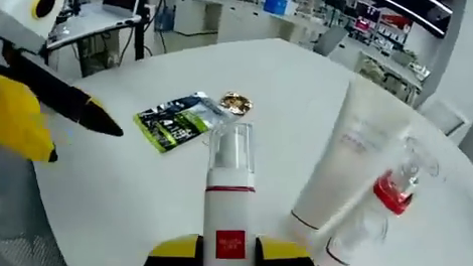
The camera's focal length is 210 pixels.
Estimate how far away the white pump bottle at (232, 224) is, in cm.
10.5
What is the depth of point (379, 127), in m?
0.128
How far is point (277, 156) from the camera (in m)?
0.331
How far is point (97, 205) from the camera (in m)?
0.216
